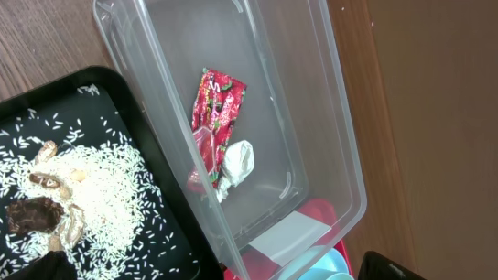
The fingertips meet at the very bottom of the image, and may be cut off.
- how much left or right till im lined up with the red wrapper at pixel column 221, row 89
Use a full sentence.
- Taken left-right from the claw, the red wrapper at pixel column 221, row 89 is located 0.5 centimeters right.
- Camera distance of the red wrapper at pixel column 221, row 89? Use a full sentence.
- The camera sees the red wrapper at pixel column 221, row 89 at a depth of 33.3 centimeters.
